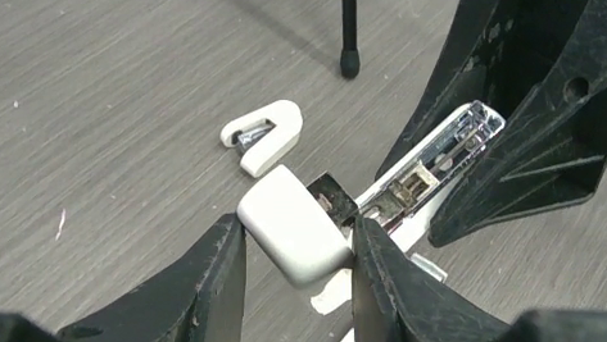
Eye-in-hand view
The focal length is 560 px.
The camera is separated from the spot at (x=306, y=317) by 40 cm.
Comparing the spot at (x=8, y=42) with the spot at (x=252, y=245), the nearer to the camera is the spot at (x=252, y=245).
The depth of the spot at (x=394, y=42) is 55 cm.
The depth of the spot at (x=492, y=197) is 22 cm.
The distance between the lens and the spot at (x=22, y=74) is 48 cm.
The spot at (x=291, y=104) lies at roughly 46 cm from the camera.
